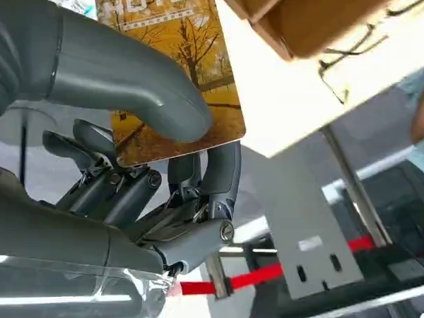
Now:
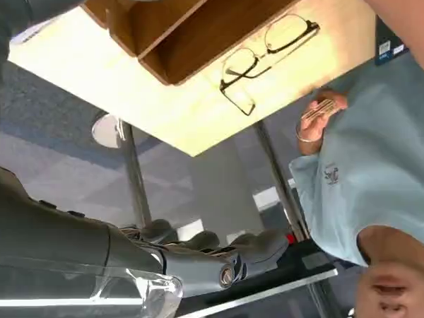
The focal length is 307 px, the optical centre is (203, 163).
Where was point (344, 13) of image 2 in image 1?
out of view
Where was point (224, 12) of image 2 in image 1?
out of view
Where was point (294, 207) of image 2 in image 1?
[369, 205]
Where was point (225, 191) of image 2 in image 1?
[292, 192]
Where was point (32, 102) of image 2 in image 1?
[88, 110]
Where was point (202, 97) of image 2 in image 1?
[286, 86]
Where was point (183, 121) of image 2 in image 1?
[261, 116]
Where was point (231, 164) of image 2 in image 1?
[297, 162]
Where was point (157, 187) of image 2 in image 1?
hidden
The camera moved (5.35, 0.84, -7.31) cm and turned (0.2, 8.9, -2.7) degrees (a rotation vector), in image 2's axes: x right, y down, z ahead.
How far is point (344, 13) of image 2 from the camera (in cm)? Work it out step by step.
Same point in image 1: out of view, so can't triangulate
Depth ≈ 40.9 cm
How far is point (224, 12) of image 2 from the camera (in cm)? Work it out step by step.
Same point in image 1: out of view, so can't triangulate
Depth ≈ 22.6 cm
